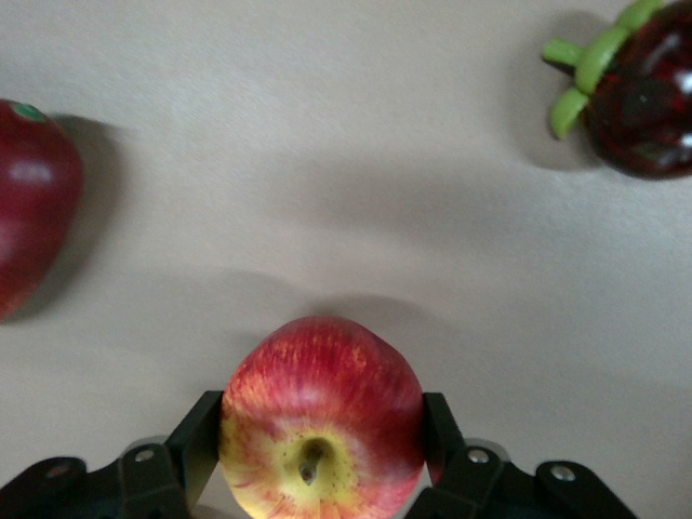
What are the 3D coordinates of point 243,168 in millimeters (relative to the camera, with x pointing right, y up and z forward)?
(-48, 44, 192)

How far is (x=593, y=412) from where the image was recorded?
0.722 feet

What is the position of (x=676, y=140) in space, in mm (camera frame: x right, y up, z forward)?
(111, 42, 141)

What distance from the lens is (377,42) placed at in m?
0.178

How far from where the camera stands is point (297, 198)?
0.639 ft

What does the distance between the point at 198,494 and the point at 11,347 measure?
154 mm

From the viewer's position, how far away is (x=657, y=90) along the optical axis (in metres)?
0.137

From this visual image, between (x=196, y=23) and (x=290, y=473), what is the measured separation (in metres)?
0.181

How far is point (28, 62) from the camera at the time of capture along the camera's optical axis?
181 mm

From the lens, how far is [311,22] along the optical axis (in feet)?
0.580

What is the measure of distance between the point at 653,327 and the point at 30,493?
9.93 inches

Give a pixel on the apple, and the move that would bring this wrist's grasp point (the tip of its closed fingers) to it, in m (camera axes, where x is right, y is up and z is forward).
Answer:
[321,416], offset (0.002, 0.016, -0.038)

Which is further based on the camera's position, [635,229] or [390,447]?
[635,229]

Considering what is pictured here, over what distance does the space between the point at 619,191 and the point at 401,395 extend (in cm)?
14.4

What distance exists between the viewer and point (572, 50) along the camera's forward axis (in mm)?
167

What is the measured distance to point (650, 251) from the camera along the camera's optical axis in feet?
0.653

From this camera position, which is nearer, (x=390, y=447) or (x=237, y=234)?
(x=390, y=447)
